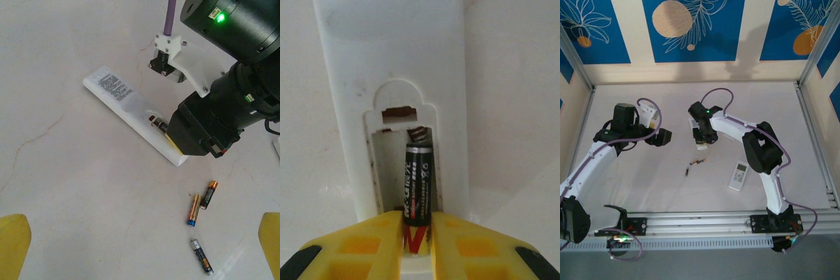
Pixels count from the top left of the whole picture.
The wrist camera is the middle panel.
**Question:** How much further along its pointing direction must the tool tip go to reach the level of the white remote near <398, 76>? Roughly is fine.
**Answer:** 1 centimeter

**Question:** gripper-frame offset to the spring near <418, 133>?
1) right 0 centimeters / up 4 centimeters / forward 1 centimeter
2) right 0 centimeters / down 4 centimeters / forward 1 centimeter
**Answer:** 1)

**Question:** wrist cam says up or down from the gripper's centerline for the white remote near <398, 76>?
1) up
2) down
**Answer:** 1)

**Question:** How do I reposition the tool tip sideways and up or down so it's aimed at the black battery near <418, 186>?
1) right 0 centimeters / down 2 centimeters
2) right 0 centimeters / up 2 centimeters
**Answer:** 2)

